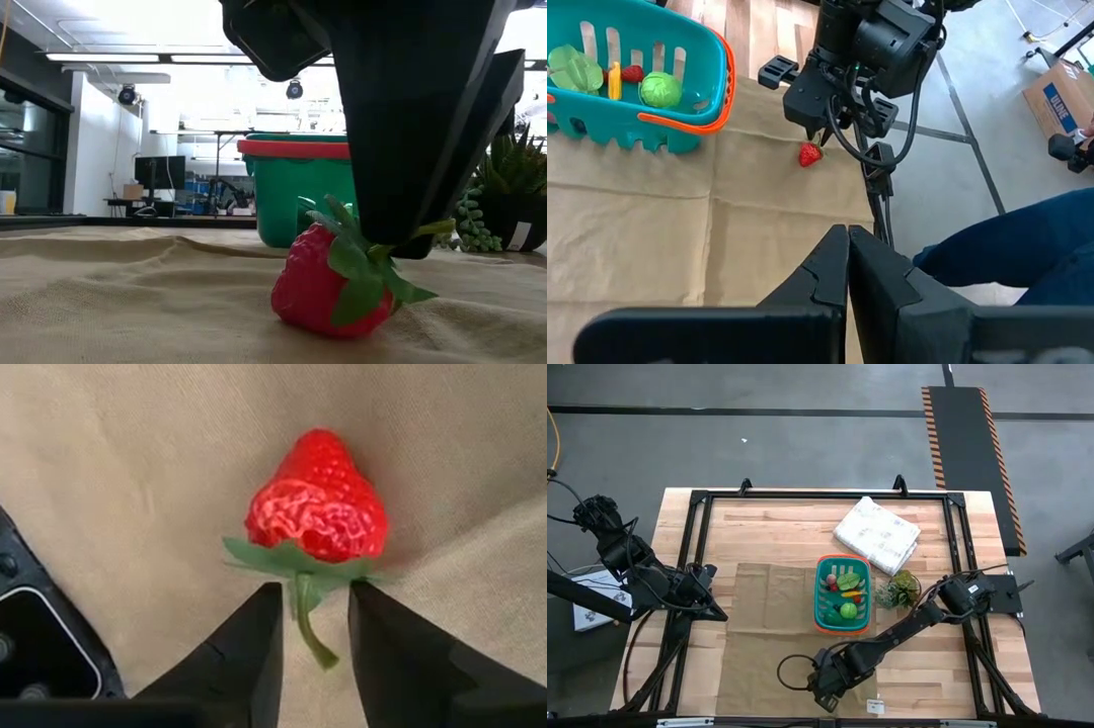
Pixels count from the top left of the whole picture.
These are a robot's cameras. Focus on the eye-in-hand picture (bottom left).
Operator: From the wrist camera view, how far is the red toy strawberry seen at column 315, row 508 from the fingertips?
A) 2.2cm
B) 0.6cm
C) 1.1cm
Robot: A
